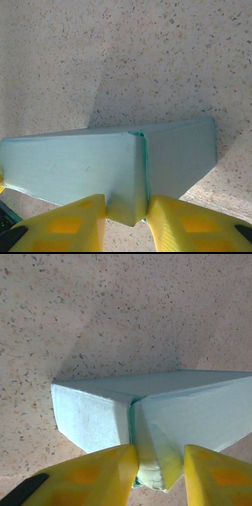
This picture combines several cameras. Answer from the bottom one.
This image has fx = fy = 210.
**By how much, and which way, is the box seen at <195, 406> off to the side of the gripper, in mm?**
right 21 millimeters

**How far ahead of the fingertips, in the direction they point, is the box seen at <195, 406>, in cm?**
2.3 centimeters

